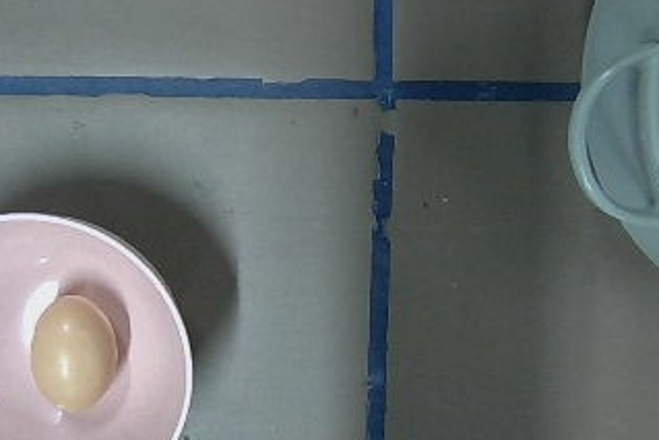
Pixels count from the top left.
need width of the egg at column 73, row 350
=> 4.1 cm.
